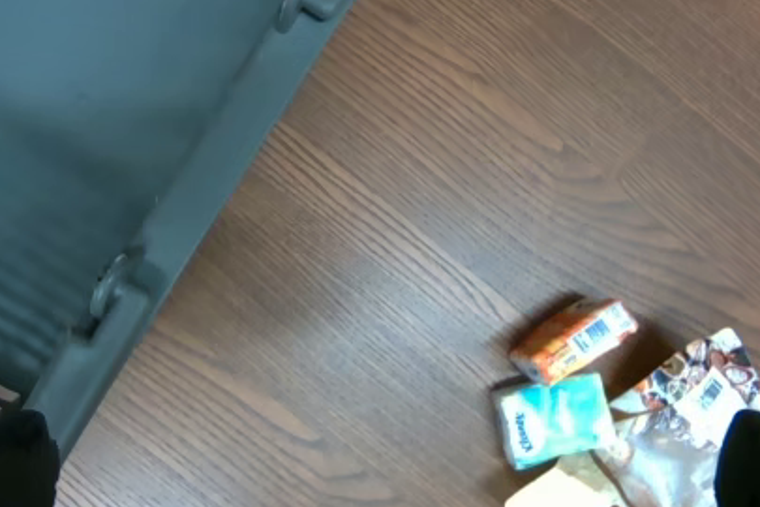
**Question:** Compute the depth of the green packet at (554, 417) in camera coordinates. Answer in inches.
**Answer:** The depth is 16.7 in.

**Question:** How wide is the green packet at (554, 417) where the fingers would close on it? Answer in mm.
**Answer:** That'd be about 48 mm.

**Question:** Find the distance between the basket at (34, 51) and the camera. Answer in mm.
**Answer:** It's about 408 mm away.

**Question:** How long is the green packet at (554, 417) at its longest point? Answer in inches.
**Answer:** I'd guess 3.0 in.

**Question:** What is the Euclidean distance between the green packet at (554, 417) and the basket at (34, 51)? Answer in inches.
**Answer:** It's about 17.1 in.

